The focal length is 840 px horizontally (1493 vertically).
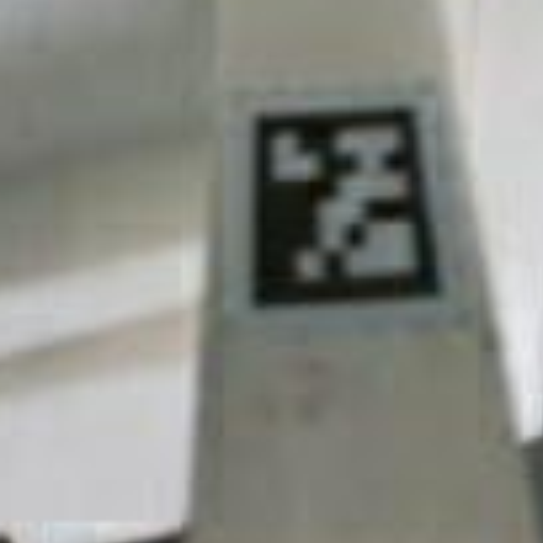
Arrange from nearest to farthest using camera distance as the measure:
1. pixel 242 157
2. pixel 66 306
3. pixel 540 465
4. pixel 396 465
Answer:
pixel 396 465 → pixel 242 157 → pixel 66 306 → pixel 540 465

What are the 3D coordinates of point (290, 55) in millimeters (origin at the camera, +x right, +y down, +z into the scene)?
(2, -16, 110)

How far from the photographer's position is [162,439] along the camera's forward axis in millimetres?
156

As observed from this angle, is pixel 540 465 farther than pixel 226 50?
Yes

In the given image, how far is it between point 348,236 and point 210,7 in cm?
7.6

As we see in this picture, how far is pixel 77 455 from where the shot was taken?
15.5 centimetres

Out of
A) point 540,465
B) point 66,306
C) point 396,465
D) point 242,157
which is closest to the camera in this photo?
point 396,465

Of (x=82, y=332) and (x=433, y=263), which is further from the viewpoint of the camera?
(x=82, y=332)

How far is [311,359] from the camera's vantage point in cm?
8.5

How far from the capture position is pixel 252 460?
3.10 inches

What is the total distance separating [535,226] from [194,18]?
6.8 centimetres

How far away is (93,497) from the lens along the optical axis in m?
0.158

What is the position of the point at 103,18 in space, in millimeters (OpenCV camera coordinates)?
(-32, -27, 159)

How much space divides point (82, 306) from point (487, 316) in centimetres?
8.2

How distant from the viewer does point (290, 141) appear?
10.2 centimetres

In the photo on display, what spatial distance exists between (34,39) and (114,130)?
0.058 ft

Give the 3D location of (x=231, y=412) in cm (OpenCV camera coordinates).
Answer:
(-0.4, 0.8, 8.2)

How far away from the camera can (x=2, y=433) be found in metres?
0.152

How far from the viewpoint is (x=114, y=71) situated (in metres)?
0.162

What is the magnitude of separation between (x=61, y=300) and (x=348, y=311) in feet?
0.243

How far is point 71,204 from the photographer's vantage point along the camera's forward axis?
15.9 centimetres

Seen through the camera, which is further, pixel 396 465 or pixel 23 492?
pixel 23 492
